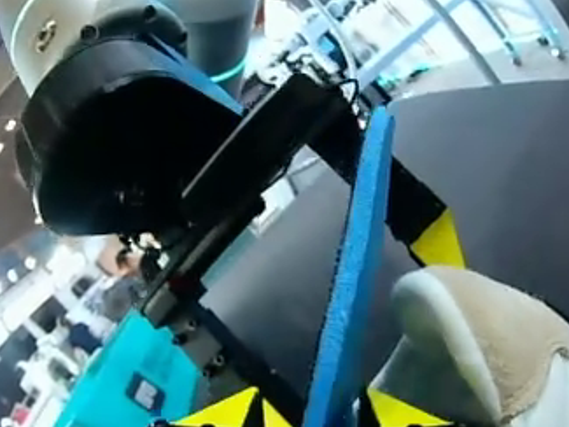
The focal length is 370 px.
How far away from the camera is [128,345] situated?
18.77 inches

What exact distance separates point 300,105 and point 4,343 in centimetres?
618.4

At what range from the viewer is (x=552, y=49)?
1.921 m

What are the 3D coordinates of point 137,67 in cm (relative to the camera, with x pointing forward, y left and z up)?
(9.7, 4.3, 4.3)

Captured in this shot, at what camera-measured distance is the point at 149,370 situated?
1.532 feet

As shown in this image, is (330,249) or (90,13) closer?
(90,13)

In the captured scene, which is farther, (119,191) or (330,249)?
(330,249)

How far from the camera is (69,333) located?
14.492 ft

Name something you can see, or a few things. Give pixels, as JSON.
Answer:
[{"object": "insole", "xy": [342, 294]}]

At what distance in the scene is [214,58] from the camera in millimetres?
287

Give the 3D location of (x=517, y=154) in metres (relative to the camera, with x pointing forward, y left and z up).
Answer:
(0.303, -0.221, 0.062)

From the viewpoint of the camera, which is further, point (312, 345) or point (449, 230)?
point (312, 345)

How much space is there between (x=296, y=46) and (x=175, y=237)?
286.8 centimetres

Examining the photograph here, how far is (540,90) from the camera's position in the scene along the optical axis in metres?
0.346

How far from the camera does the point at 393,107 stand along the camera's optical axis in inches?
33.48

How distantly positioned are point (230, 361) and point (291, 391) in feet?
0.109

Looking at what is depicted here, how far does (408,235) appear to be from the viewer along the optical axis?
4.93 inches

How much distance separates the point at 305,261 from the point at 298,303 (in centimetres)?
10.3
